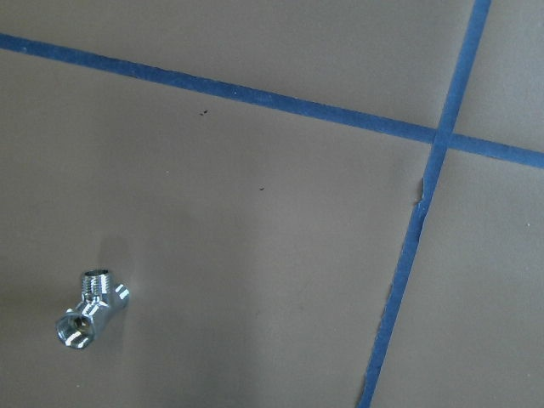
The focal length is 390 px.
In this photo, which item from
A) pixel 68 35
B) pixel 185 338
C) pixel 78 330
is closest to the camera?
pixel 78 330

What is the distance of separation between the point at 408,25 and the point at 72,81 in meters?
0.224

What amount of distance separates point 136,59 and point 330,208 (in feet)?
0.539

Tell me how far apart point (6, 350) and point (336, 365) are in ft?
0.827

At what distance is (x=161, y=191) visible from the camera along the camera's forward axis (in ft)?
0.902

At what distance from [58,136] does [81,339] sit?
13.8 centimetres

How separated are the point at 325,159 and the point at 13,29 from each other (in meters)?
0.227

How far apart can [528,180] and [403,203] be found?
83 millimetres

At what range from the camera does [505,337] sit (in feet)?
0.919

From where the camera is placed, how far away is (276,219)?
0.900 feet

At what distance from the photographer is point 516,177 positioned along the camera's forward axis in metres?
0.261

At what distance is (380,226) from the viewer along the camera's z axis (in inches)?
10.68

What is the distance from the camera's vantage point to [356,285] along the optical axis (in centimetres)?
27.9

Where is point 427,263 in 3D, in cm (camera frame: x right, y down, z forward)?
(10.8, 4.3, 27.4)

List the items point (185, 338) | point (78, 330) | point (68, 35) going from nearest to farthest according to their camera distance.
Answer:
point (78, 330) < point (68, 35) < point (185, 338)

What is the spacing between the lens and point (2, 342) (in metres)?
0.300

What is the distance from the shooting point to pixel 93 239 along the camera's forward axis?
283mm

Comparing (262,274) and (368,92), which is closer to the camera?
(368,92)

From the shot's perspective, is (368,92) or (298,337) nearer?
(368,92)

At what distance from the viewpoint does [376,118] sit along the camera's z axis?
0.260 metres

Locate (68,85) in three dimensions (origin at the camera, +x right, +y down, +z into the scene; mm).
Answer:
(-139, -80, 266)

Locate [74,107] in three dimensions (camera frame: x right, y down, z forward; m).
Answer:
(-0.136, -0.065, 0.268)

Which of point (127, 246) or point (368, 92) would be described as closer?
point (368, 92)
